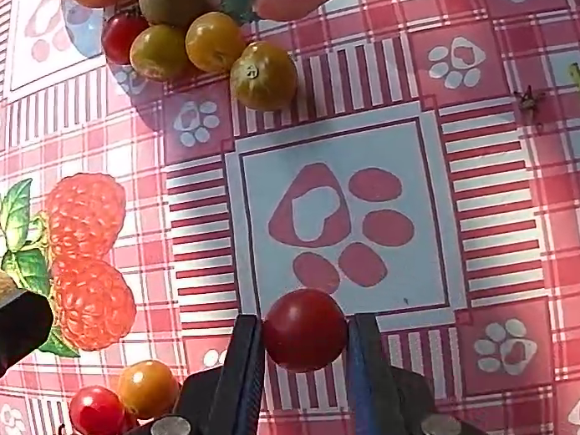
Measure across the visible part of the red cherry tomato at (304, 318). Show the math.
Physical size ≈ 1.9 cm
Opposite edges: (304, 289), (304, 371)
Apparent size = 371 - 289 = 82 px
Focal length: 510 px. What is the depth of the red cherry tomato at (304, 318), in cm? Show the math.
Depth = focal length · physical size / apparent size = 510 · 1.9 / 82 = 11.8 cm
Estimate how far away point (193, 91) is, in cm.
18.9
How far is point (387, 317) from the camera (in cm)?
15.8
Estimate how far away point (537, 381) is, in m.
0.141
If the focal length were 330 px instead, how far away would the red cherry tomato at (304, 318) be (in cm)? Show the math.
Depth = focal length · physical size / apparent size = 330 · 1.9 / 82 = 7.6 cm
